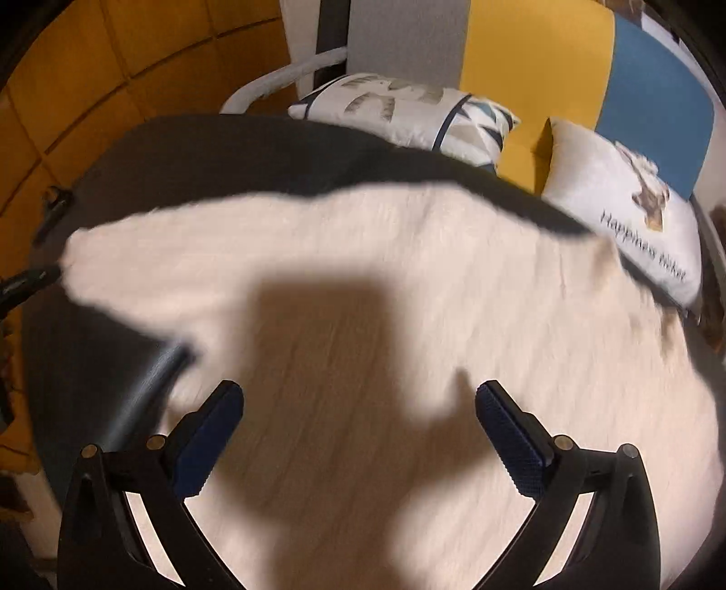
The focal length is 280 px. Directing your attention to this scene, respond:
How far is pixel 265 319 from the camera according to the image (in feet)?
0.480

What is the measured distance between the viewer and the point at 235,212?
18.9cm

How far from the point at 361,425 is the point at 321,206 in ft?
0.473

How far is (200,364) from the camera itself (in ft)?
0.439

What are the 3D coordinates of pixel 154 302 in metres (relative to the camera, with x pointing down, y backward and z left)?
(0.000, -0.157, 0.142)

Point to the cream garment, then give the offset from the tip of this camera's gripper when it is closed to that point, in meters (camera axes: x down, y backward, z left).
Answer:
(409, 282), offset (-0.048, -0.026, -0.028)

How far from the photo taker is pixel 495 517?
9.2 centimetres

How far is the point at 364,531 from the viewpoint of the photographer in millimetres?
96

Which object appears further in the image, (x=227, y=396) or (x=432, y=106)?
(x=432, y=106)

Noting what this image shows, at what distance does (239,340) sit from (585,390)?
0.659 feet

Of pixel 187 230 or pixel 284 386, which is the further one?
pixel 187 230

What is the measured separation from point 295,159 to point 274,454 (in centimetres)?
27.2

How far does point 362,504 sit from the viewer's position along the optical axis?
0.335 feet

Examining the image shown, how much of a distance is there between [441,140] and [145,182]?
1.692 feet

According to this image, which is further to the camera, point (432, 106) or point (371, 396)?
point (432, 106)

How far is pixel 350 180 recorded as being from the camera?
237 mm

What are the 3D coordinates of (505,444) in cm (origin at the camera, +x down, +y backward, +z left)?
(4.8, -7.6, -5.0)

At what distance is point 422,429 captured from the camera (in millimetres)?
118
